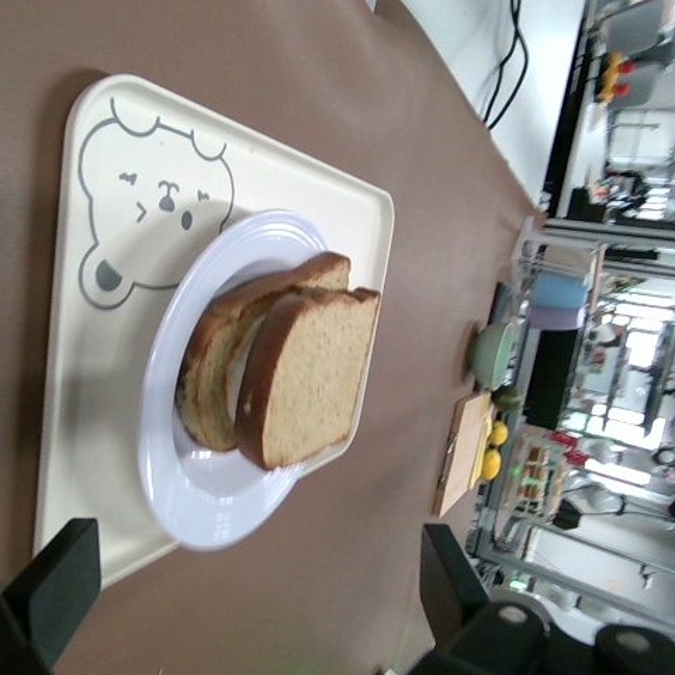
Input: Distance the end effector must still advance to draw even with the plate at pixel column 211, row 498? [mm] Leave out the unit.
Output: 186
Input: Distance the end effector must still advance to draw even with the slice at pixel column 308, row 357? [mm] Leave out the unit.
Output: 159
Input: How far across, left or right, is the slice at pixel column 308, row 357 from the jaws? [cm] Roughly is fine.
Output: 2 to the right
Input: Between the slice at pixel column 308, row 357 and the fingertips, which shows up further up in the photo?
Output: The slice at pixel column 308, row 357
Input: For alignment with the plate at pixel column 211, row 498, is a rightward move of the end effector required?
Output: Nope
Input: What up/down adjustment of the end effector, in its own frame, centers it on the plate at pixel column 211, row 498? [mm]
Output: 55 down
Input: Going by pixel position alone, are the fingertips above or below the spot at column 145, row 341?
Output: Below
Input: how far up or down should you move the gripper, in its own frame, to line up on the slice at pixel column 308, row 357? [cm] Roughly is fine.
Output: 4 up
